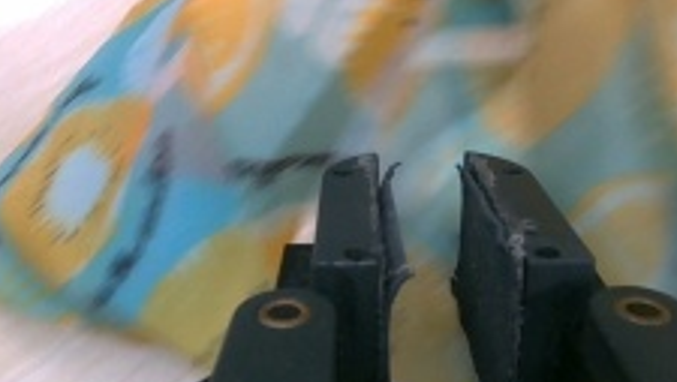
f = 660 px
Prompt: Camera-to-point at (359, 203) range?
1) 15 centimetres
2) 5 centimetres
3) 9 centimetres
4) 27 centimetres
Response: 3) 9 centimetres

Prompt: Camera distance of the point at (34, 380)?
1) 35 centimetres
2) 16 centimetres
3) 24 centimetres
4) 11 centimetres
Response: 2) 16 centimetres

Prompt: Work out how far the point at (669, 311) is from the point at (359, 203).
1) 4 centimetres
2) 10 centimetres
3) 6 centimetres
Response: 1) 4 centimetres

